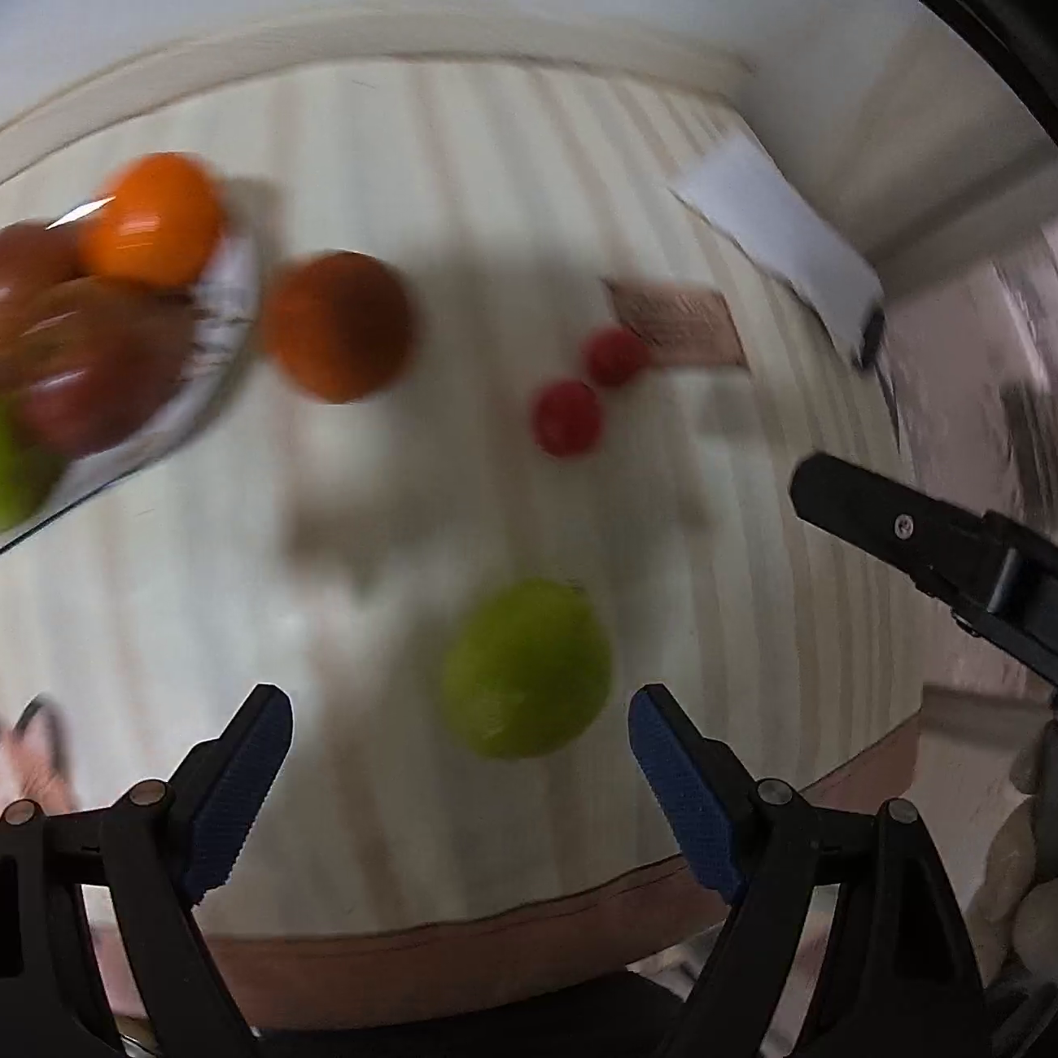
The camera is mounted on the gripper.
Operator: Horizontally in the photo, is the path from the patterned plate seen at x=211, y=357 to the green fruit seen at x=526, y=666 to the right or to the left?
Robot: right
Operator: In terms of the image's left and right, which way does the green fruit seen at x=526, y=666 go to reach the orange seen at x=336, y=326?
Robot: left
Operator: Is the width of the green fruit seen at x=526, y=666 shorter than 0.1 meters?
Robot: yes
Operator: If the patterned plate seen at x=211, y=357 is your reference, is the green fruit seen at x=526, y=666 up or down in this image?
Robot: down
